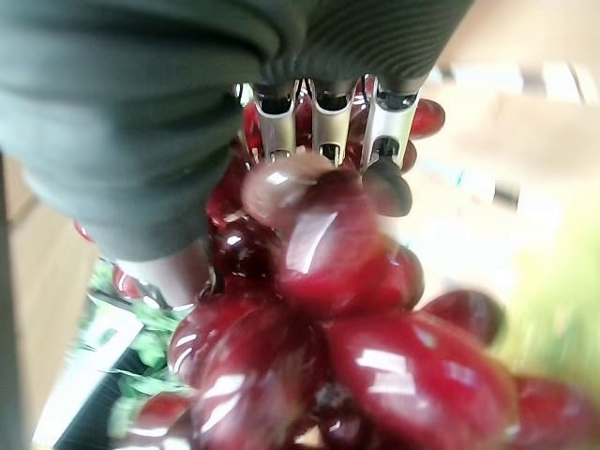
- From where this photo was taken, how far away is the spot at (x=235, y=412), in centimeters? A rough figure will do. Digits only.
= 7
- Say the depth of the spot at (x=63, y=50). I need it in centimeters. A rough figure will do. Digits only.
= 4
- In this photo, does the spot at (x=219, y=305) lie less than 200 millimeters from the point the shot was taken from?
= yes
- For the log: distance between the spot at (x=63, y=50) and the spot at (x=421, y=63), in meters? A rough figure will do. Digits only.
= 0.09
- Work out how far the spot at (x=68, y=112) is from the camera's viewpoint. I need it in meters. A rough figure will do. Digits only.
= 0.05
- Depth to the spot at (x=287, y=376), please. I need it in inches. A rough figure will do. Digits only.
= 3
